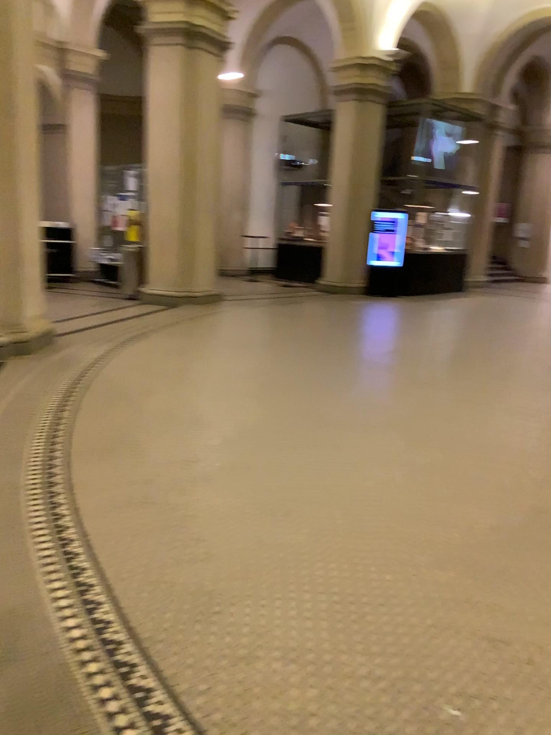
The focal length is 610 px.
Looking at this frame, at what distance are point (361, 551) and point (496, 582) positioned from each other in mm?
559

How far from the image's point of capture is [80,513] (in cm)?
283

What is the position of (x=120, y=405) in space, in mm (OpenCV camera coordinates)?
(-1122, 331, 4441)

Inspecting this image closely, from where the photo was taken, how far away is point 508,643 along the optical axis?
2.11 meters

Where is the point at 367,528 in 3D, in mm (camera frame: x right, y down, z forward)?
(439, 798, 2879)

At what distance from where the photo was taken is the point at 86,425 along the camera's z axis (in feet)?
13.1

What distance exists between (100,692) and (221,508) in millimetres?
1264

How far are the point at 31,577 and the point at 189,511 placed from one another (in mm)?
804

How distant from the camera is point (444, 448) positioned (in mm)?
4000

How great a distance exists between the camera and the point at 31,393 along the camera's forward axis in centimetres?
457

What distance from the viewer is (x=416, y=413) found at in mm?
4688

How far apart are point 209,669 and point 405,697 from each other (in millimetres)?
606

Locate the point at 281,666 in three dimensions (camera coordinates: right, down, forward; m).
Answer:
(0.02, 0.98, 1.95)

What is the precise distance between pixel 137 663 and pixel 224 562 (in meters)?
0.66

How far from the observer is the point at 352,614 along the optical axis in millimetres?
2230

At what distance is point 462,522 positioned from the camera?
9.75 feet

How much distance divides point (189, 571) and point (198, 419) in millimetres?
1894

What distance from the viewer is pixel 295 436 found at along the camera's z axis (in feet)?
13.4
